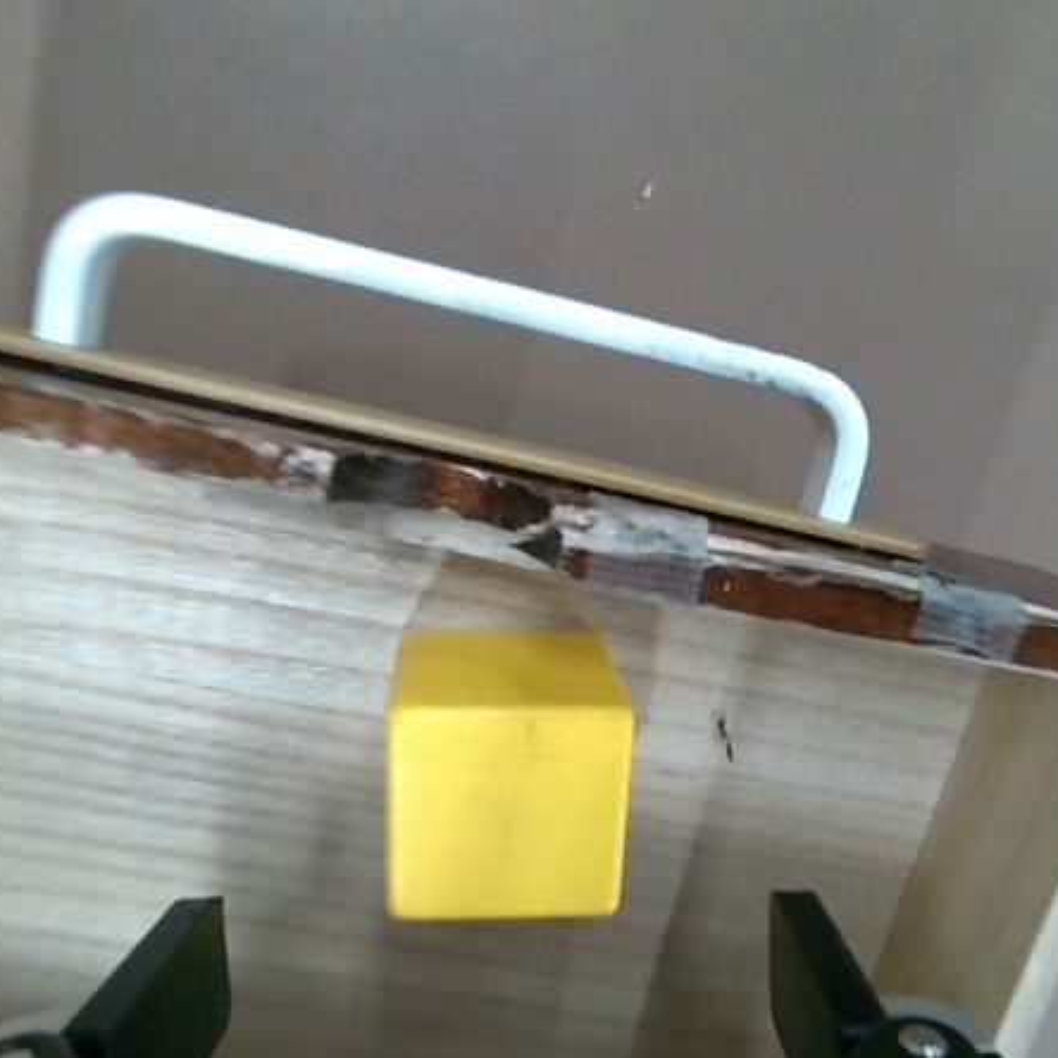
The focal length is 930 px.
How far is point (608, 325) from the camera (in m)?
0.179
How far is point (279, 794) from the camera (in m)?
0.232
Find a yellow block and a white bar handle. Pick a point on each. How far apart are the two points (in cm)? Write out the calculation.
Yellow block: pixel (508, 773), depth ≈ 17.5 cm
White bar handle: pixel (461, 301), depth ≈ 17.6 cm
Difference across the image ≈ 9.0 cm
Depth difference = 17.6 − 17.5 = 0.1 cm
Total distance = √(difference across the image² + depth difference²) = √(9.0² + 0.1²) = 9.0 cm
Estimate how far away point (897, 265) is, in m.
0.329
